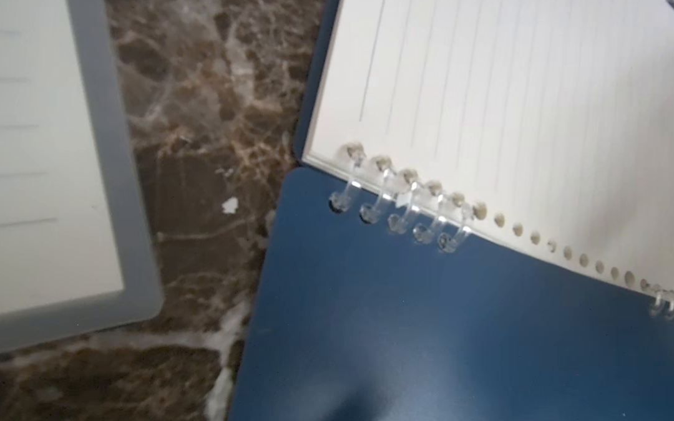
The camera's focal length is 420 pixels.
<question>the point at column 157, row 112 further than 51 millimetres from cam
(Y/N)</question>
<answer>Y.</answer>
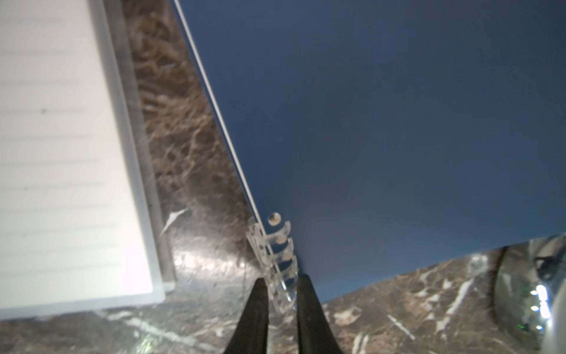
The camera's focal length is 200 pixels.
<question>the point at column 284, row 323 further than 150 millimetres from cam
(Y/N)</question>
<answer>N.</answer>
